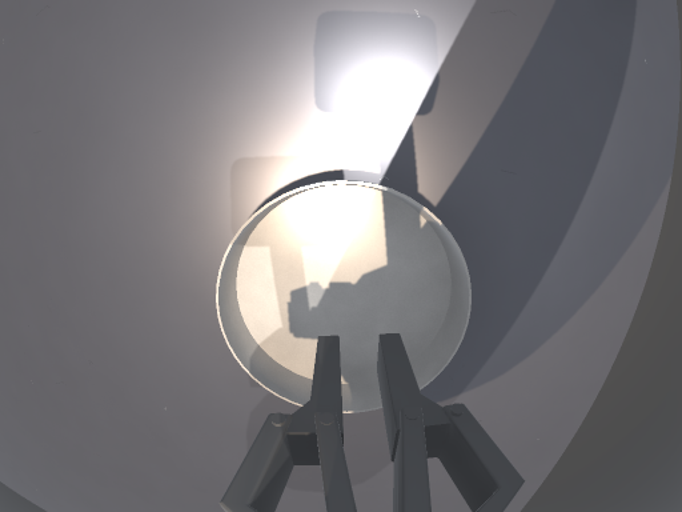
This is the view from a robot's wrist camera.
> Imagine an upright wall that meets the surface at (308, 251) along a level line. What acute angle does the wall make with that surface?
Around 90°.
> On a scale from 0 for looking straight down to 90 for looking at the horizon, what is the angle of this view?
Around 17°.
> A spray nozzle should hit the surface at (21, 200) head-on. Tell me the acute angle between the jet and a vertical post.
Around 0°.
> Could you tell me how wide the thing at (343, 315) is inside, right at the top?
Around 125 millimetres.
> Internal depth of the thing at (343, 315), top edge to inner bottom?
Around 23 millimetres.
